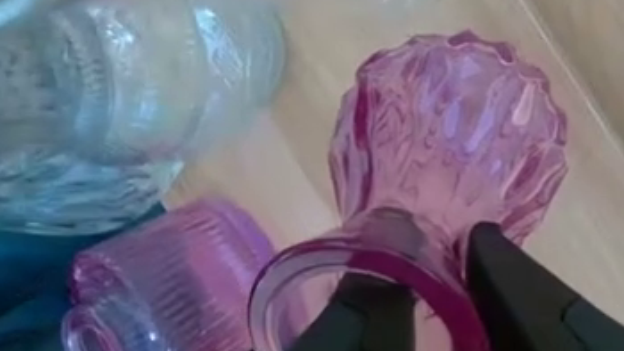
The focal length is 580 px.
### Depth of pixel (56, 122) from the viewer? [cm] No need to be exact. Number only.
17

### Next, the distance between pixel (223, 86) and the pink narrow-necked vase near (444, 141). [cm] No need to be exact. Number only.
10

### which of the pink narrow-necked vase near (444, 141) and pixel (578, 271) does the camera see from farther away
pixel (578, 271)

